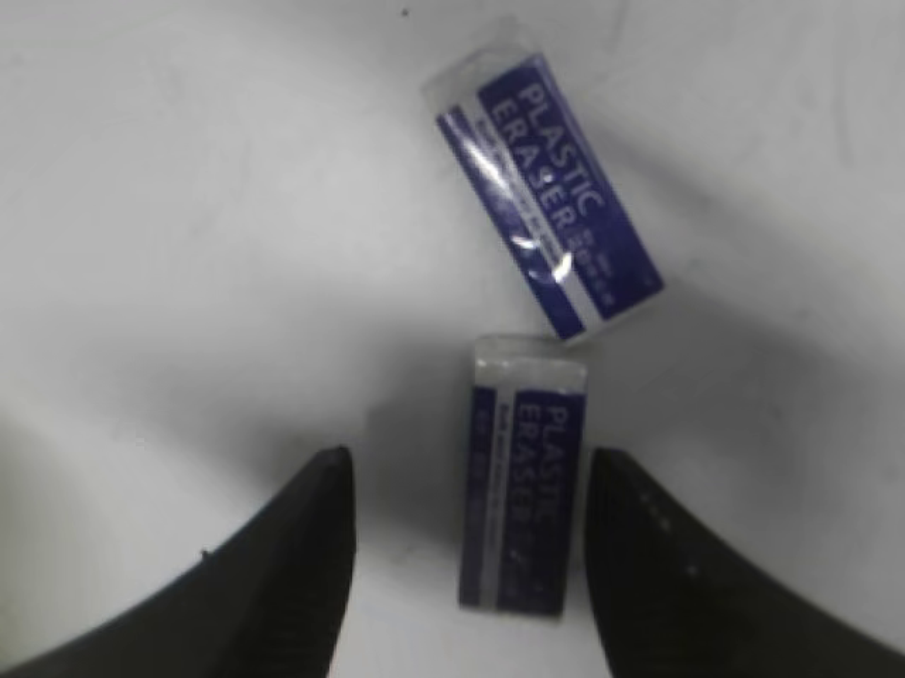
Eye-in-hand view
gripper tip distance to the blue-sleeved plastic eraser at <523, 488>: 1.1 cm
